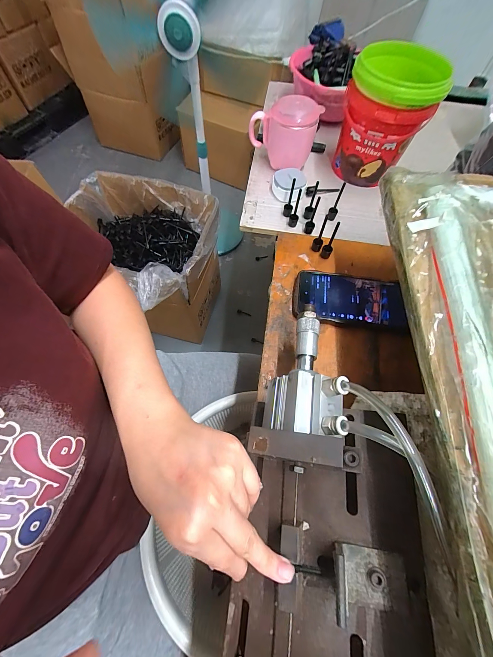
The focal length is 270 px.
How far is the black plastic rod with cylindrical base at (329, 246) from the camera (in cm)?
38.1
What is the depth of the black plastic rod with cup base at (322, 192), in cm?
47.4
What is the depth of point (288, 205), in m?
0.420
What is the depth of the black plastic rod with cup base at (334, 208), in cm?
42.9
